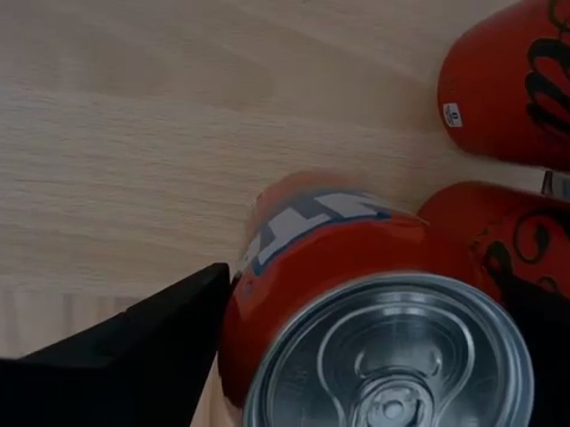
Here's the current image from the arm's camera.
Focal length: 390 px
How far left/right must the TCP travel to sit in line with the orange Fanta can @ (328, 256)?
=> left 0.8 centimeters
